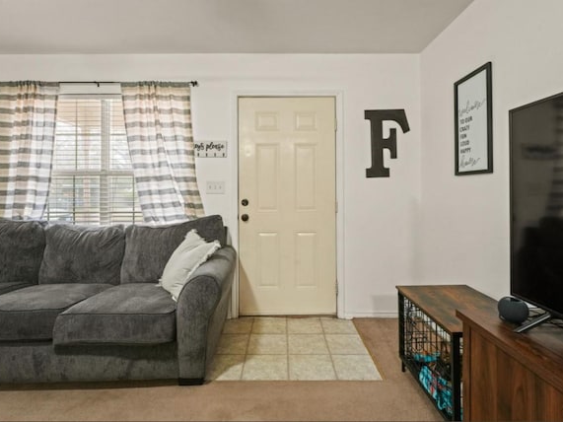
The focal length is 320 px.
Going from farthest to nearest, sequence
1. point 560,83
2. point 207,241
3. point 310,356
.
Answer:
point 207,241 → point 310,356 → point 560,83

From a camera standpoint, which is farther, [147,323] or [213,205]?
[213,205]

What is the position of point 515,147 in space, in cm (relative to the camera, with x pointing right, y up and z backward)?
(98, 27, -135)

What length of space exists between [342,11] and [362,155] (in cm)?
117

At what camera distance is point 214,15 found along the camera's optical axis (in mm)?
2314

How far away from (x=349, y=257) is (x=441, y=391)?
1.48 m

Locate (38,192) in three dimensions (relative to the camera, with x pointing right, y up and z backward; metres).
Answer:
(-2.13, 0.16, -2.88)

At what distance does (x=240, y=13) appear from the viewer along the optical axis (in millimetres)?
2287

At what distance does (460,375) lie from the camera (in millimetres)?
1464

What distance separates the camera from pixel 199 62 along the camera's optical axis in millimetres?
2938

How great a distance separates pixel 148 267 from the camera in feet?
8.16

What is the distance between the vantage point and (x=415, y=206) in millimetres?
2959

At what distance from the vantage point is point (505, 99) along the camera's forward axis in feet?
5.92

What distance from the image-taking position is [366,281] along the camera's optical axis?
2991mm

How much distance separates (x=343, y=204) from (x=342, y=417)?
1.75 m

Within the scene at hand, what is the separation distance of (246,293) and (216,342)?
0.84 m

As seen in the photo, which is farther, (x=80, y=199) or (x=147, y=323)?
(x=80, y=199)

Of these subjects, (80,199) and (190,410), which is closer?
(190,410)

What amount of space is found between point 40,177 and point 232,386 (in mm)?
2452

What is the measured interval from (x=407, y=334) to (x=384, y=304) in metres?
0.98

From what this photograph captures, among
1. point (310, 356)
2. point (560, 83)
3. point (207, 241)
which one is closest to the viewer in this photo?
point (560, 83)

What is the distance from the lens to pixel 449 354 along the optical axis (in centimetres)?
158

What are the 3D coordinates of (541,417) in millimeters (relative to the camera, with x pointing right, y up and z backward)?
(798, -633, -986)
